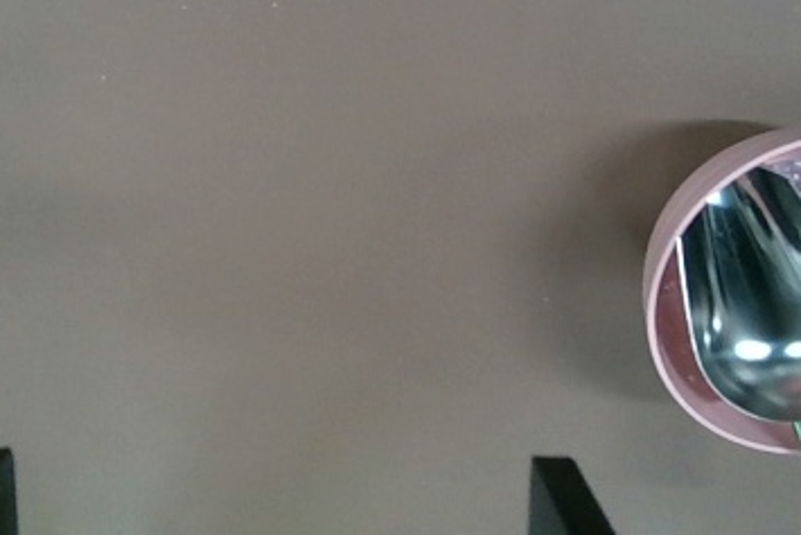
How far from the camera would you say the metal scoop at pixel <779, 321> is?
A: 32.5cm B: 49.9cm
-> B
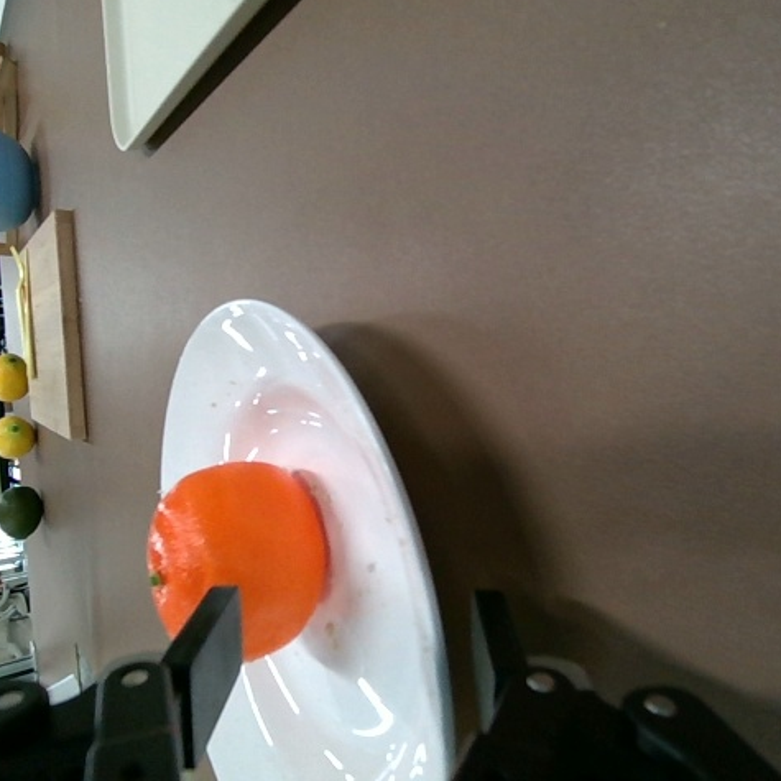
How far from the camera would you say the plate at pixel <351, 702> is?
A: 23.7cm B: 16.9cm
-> A
